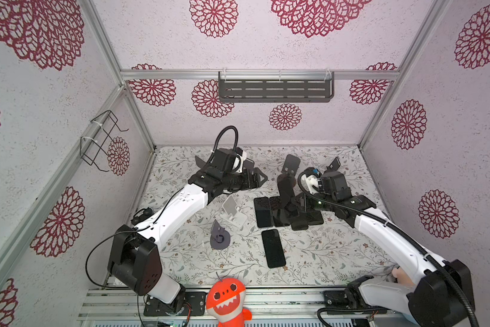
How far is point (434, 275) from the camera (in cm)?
40.9
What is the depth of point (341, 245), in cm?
88.7
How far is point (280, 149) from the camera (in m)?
1.227
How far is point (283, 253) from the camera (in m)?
0.862
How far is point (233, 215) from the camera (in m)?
0.923
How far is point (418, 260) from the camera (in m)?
0.439
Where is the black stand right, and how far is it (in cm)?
(336, 163), 103.5 cm
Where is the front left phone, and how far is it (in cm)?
(264, 215), 95.8 cm
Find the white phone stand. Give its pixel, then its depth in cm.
(233, 214), 93.1 cm
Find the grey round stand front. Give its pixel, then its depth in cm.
(220, 238), 84.9 cm
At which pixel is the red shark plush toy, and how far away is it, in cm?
(226, 294), 69.7 cm
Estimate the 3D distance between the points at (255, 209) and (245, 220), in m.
0.067
